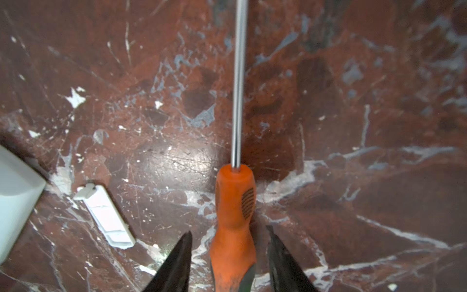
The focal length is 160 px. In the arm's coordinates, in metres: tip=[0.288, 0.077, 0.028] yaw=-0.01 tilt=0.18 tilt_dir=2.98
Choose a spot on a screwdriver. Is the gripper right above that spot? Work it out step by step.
Screwdriver: at (233, 202)
Spot straight below the gripper: (225, 241)
Gap right in the picture ≈ 0.004 m
Gap up in the picture ≈ 0.030 m
Picture right, in the arm's axes = (cos(yaw), sin(yaw)) = (cos(-0.01), sin(-0.01)) = (1.000, -0.010)
Picture up, in the arm's axes = (-sin(yaw), cos(yaw)) = (0.010, 1.000)
Move = gap right × picture right + gap up × picture up = 0.004 × (1.000, -0.010) + 0.030 × (0.010, 1.000) = (0.004, 0.030) m
Target = tip + move = (0.288, 0.077) + (0.004, 0.030) = (0.292, 0.107) m
Length of the move = √(0.004² + 0.030²) = 0.030 m
Lined up (within 0.02 m)? 0.030 ≥ 0.02, so no
